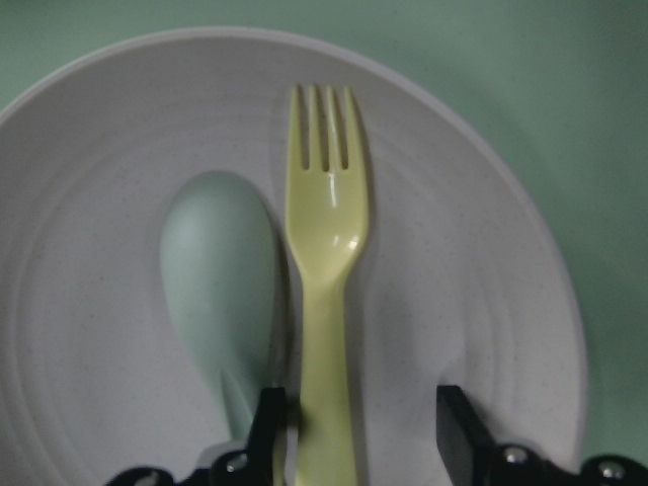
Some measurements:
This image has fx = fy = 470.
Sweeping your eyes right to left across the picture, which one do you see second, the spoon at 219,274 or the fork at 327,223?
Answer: The spoon.
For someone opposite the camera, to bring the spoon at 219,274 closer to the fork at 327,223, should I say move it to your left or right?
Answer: Left.
